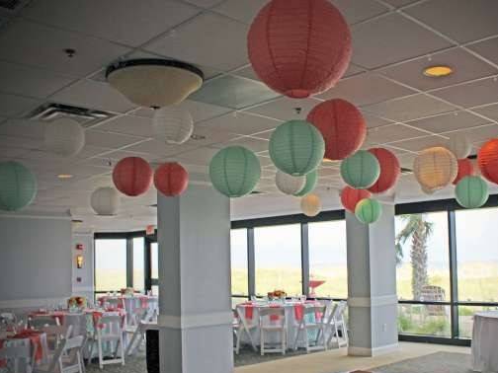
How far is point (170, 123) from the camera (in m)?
4.086
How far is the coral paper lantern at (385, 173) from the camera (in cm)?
479.7
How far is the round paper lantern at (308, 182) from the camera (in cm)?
552.3
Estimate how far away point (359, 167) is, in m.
4.465
